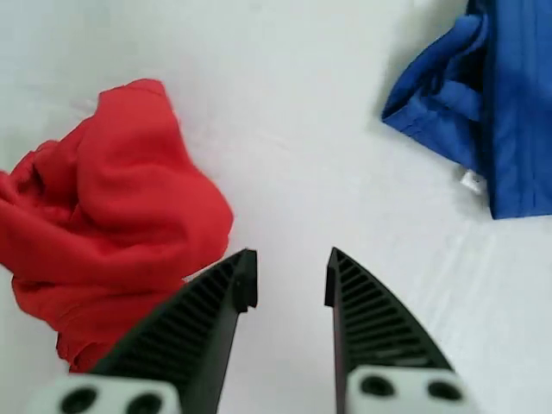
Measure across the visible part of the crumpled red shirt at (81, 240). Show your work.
Real span ~ 14.5 cm
Endpoints: (14, 294), (189, 157)
Apparent span = sqrt((189 - 14)**2 + (294 - 157)**2) = 222 px
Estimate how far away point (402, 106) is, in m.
0.232
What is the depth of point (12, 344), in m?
0.300
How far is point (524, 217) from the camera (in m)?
0.226
